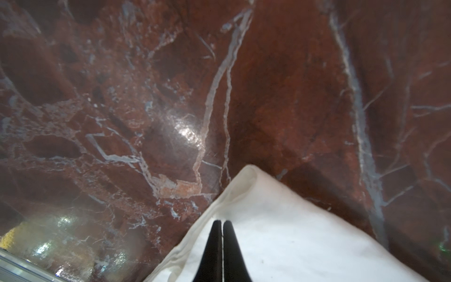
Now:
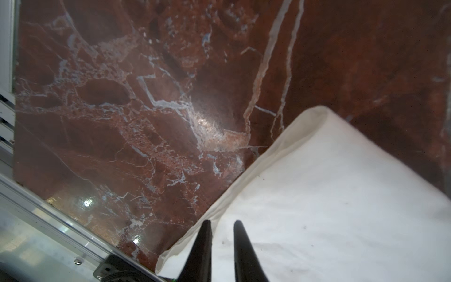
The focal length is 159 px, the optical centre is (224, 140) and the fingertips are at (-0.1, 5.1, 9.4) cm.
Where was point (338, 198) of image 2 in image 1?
[285, 236]
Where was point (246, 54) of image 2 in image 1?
[187, 119]
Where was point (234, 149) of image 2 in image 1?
[188, 196]
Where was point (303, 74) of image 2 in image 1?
[239, 136]
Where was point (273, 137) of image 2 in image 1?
[222, 186]
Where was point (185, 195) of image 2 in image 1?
[148, 237]
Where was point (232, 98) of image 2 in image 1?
[180, 154]
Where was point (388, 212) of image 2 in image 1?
[327, 246]
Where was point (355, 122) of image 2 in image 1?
[290, 174]
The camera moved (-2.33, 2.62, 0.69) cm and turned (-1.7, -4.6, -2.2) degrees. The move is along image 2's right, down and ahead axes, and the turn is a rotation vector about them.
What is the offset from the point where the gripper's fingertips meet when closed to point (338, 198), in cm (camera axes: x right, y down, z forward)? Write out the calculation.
Match in image 1: (285, 236)
Lens distortion: small
Corrected for the turn = (285, 236) rotated by (1.7, 4.6, 2.2) degrees = (295, 235)
Shift in x = 295 - 338 = -43 px
Pixels from centre = 295 - 224 = 71 px
Depth = (focal length * move right - pixels from centre * move ahead) / shift = (159 * (-2.33) - 71 * 0.69) / (-43) = (-370.47 - 48.99) / (-43) = -419.46 / (-43) = 9.8 cm
Right of the camera ≈ 7.0 cm
Down from the camera ≈ 3.3 cm
Offset = (right, down, depth) - fingertips = (7.0, 3.3, 9.8) - (-0.1, 5.1, 9.4) = (7.1, -1.8, 0.4) cm
Is that point where the fingertips would close? no
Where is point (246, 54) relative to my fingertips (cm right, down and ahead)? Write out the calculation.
Match in image 1: (187, 119)
Lens distortion: small
Corrected for the turn = (187, 119) rotated by (1.7, 4.6, 2.2) degrees = (201, 113)
Shift in y = 113 - 54 = 59 px
Pixels from centre = 113 - 140 = -27 px
Depth = (focal length * move down - pixels from centre * move ahead) / shift = (159 * 2.62 - (-27) * 0.69) / 59 = (416.58 - (-18.63)) / 59 = 435.21 / 59 = 7.4 cm
Right of the camera ≈ 1.0 cm
Down from the camera ≈ -3.7 cm
Offset = (right, down, depth) - fingertips = (1.0, -3.7, 7.4) - (-0.1, 5.1, 9.4) = (1.1, -8.8, -2.0) cm
Is that point where the fingertips would close? no
